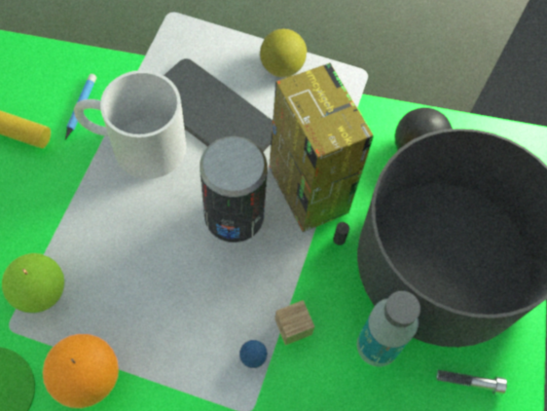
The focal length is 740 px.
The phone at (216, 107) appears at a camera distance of 87.0 centimetres.
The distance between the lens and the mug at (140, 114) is 85.6 centimetres.
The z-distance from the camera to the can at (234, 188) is 69.8 centimetres.
